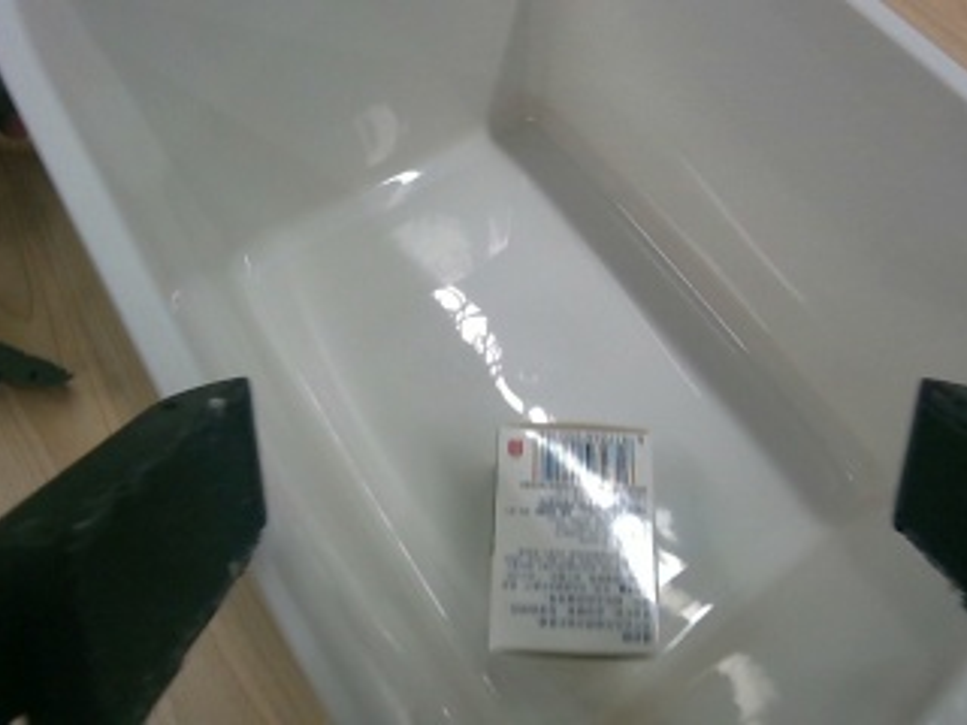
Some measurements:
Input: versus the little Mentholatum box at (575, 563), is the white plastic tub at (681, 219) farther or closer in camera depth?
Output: farther
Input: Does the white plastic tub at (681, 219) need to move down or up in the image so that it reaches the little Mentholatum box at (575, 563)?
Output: down
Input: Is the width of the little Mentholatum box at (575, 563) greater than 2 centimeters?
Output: Yes.
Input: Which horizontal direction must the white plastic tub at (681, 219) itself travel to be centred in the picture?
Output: left
